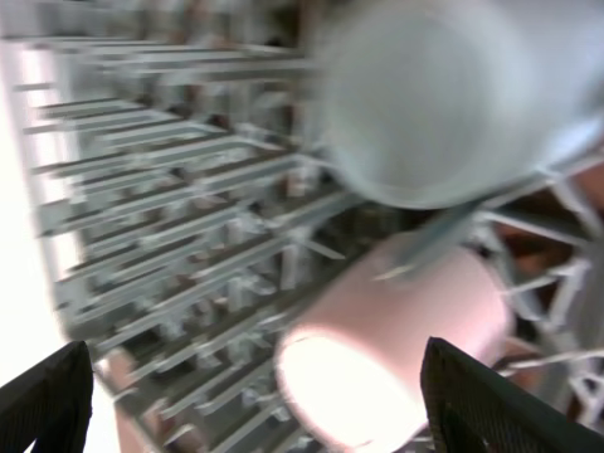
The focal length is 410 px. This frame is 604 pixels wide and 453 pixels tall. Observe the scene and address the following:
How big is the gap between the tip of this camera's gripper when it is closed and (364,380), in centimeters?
6.2

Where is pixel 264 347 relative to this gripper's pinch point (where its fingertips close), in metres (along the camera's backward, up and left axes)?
(-0.243, -0.066, 0.021)

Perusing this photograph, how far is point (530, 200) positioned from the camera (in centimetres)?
18.4

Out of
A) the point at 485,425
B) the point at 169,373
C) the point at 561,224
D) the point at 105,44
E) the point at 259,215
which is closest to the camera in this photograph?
the point at 485,425

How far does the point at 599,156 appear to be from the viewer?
0.161 m

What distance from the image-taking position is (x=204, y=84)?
0.283 m

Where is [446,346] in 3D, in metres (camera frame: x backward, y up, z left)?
(-0.095, -0.027, -0.032)

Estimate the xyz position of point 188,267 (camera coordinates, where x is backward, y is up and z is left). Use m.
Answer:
(-0.396, -0.041, 0.113)

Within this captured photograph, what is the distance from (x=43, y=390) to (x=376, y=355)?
0.102m

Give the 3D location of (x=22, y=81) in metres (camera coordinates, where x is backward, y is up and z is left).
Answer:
(-0.333, 0.128, 0.247)

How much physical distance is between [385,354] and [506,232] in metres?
0.096

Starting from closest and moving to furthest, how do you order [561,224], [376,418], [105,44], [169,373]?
[376,418]
[561,224]
[105,44]
[169,373]

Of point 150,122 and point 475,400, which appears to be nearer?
point 475,400

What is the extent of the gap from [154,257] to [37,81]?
0.651ft

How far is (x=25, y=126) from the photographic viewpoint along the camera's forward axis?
342 mm

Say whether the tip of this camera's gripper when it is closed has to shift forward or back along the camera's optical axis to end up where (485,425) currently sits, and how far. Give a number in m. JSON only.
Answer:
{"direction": "back", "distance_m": 0.017}

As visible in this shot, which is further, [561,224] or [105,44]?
[105,44]

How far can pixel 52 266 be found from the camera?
0.417 meters

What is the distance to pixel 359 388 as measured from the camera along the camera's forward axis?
147mm

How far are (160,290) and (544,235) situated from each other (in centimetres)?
37.3

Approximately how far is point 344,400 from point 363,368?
0.020 metres

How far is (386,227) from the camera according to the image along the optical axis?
229mm

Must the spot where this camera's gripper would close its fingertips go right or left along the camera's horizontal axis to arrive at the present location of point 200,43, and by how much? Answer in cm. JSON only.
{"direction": "left", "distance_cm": 5.9}

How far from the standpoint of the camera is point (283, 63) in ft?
0.758

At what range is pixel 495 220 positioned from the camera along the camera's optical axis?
191mm

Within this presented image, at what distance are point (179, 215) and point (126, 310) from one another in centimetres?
19.1

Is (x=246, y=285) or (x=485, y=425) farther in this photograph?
(x=246, y=285)
